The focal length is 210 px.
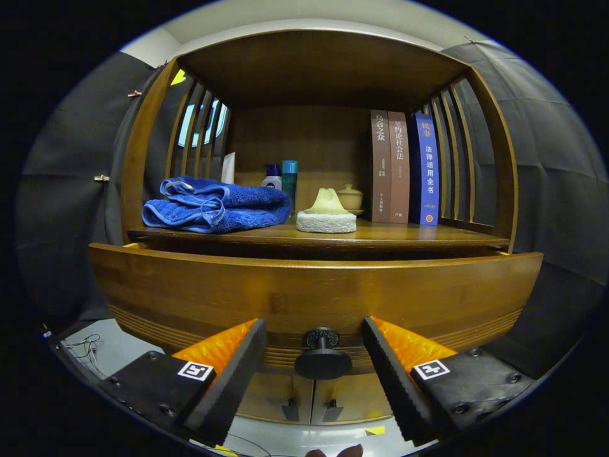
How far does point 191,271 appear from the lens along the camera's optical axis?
0.475 ft

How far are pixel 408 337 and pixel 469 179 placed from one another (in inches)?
13.47

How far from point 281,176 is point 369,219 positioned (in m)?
0.231

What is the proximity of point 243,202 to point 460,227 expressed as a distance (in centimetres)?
37.8

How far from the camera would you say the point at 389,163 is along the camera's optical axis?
1.205ft

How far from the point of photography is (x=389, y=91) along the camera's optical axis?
0.380 meters

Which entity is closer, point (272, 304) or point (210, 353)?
point (210, 353)

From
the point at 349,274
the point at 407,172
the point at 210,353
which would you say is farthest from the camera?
the point at 407,172

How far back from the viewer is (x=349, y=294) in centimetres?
14.0

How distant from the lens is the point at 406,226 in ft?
1.097

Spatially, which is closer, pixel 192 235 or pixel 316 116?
pixel 192 235

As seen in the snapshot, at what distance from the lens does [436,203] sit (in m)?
0.350

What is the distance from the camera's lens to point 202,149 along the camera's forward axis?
0.404 metres

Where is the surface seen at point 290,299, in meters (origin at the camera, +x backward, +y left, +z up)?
(-0.142, 0.010, -0.058)

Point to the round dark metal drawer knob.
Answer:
(322,355)

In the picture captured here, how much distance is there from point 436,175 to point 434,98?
26.5 cm

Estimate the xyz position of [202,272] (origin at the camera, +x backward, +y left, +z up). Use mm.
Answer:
(-144, 80, -38)

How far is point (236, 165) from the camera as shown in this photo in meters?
0.549
